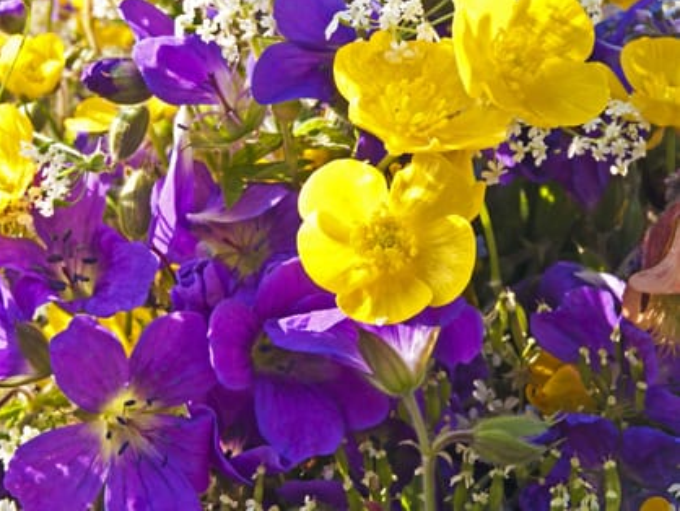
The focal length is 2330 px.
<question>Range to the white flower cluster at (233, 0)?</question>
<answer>Approx. 33 cm.</answer>
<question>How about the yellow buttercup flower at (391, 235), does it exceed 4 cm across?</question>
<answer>No.</answer>
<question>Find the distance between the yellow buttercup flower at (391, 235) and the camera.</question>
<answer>Approx. 33 cm.</answer>
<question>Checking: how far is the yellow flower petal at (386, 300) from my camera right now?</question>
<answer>Approx. 32 cm.</answer>
